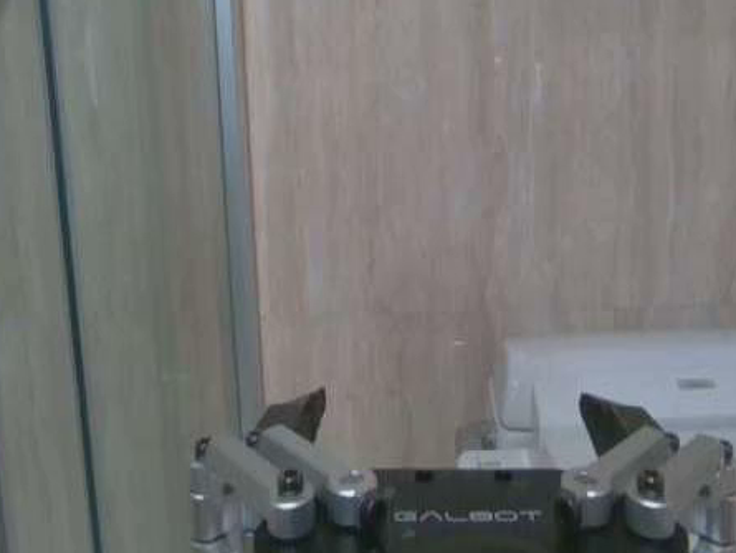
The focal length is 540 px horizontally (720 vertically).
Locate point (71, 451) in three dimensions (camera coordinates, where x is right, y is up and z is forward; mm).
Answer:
(-266, -118, 530)

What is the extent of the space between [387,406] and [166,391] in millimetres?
334

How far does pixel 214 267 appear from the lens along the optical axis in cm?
83.1

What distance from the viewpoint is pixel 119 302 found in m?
0.621

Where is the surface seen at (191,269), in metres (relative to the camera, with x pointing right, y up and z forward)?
(-0.244, 0.008, 0.789)

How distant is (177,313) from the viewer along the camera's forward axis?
2.509ft

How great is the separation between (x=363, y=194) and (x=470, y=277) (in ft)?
0.644

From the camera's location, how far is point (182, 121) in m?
0.746

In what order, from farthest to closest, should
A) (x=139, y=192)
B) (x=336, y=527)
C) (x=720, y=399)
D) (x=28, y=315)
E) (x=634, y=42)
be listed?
(x=634, y=42)
(x=139, y=192)
(x=720, y=399)
(x=28, y=315)
(x=336, y=527)

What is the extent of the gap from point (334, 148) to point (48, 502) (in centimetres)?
49.6

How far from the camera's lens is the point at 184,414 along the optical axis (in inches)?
30.57

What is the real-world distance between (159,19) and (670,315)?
0.813m

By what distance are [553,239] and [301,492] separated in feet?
2.481

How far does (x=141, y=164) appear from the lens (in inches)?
26.08

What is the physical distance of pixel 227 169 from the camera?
836mm

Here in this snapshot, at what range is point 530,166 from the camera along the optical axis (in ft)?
2.647

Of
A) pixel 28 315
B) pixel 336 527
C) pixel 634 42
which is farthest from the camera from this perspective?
pixel 634 42

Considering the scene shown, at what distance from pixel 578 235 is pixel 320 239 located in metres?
0.409

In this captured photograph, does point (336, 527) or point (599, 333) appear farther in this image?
point (599, 333)

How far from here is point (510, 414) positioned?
26.10 inches

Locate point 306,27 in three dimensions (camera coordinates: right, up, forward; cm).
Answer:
(-9.1, 28.5, 82.4)

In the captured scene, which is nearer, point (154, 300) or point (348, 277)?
point (154, 300)

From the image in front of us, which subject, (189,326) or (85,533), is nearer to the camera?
(85,533)
